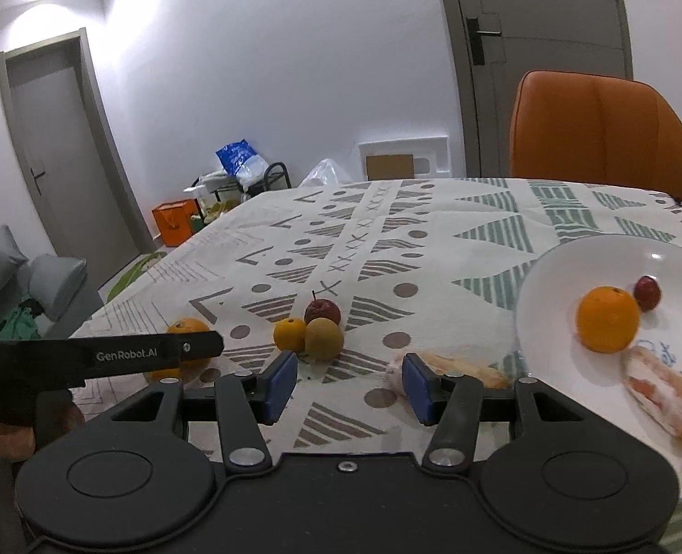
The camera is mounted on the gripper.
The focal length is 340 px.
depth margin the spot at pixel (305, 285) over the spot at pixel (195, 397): 0.208 m
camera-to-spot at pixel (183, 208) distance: 2.229 m
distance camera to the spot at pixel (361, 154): 1.691 m
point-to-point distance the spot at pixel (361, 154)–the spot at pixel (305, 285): 1.547 m
